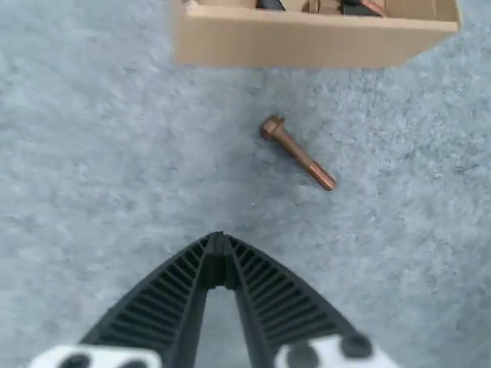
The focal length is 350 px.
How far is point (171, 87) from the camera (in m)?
0.250
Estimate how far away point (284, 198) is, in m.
0.265
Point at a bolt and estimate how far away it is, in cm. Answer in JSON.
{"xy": [298, 153], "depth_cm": 26.0}
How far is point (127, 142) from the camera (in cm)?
23.9
